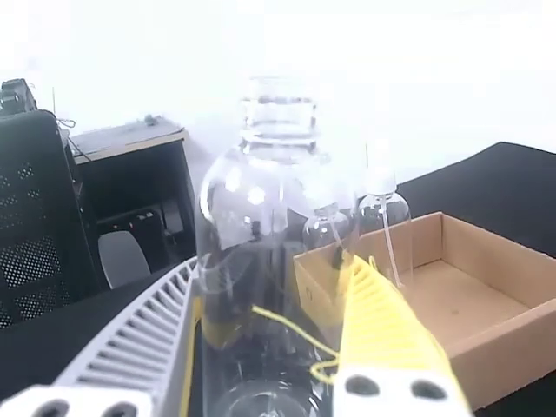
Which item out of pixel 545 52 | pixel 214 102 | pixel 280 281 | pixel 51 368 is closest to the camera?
pixel 280 281

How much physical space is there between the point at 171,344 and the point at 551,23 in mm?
693

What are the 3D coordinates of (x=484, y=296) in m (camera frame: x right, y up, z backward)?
(0.193, -0.084, -0.355)

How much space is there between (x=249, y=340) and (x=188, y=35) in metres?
1.658

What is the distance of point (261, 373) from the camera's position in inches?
4.22

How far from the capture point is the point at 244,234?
98 mm

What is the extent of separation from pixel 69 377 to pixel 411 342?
7.1 centimetres

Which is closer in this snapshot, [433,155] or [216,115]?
[433,155]

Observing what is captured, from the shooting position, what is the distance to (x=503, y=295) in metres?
0.351

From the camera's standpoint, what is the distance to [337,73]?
33.49 inches

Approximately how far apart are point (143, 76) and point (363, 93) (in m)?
1.129

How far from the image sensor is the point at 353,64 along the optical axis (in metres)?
0.810

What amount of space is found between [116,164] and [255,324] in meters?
1.587

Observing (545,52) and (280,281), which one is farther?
(545,52)

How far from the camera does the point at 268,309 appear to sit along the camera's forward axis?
0.102m

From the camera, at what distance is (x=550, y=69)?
573 mm

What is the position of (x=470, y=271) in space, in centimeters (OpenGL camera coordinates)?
(19.7, -6.7, -38.8)

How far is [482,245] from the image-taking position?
1.197 feet

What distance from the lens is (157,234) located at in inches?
61.40

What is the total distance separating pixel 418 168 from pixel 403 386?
0.755 meters

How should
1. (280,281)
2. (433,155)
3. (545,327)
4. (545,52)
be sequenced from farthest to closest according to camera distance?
1. (433,155)
2. (545,52)
3. (545,327)
4. (280,281)

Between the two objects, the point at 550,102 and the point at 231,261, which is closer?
the point at 231,261

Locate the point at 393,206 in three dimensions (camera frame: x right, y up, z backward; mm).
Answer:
(106, -3, -339)
